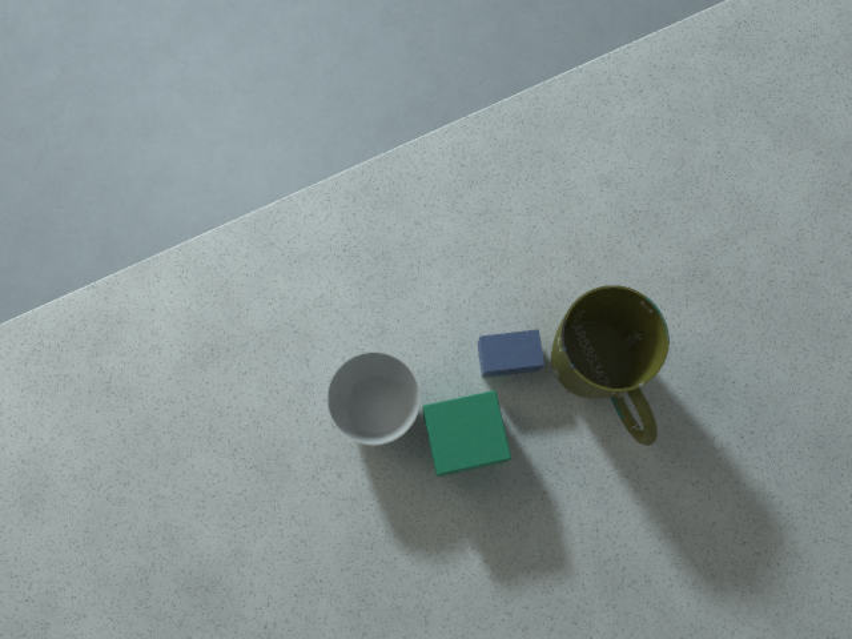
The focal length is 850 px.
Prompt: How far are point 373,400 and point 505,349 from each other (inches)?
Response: 4.5

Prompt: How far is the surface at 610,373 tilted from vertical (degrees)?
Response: 90

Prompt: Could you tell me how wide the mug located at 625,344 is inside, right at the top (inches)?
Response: 2.9

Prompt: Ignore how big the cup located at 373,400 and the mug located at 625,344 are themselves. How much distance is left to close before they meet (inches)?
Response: 4.2

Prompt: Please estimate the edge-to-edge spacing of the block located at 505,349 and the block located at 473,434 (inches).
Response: 0.7

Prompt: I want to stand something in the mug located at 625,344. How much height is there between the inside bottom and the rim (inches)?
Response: 3.5

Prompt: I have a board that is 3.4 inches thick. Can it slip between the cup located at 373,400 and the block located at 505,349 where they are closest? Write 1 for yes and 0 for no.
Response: 0

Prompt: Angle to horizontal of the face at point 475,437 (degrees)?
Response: 0

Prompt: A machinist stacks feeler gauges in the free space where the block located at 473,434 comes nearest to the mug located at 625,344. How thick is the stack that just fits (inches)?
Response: 2.0

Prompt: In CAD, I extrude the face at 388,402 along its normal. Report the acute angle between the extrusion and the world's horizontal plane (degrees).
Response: 90

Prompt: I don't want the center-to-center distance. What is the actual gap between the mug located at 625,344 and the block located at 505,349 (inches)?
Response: 0.3

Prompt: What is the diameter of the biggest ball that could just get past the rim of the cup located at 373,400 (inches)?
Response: 2.7

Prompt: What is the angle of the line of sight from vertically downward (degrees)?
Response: 12

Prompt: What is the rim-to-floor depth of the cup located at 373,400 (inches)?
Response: 1.9

